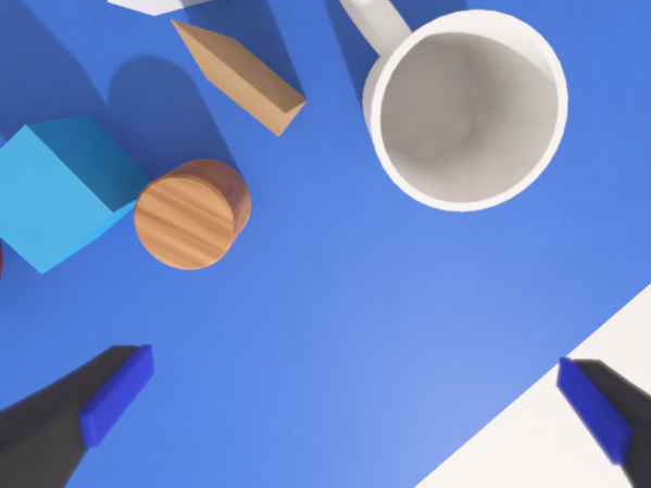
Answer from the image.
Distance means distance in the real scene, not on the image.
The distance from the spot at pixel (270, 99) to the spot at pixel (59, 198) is 12.4 cm.
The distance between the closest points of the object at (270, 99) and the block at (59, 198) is 6.6 cm.
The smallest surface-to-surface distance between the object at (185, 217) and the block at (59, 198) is 0.6 cm.
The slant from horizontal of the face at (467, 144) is 89°.
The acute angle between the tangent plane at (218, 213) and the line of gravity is 90°.
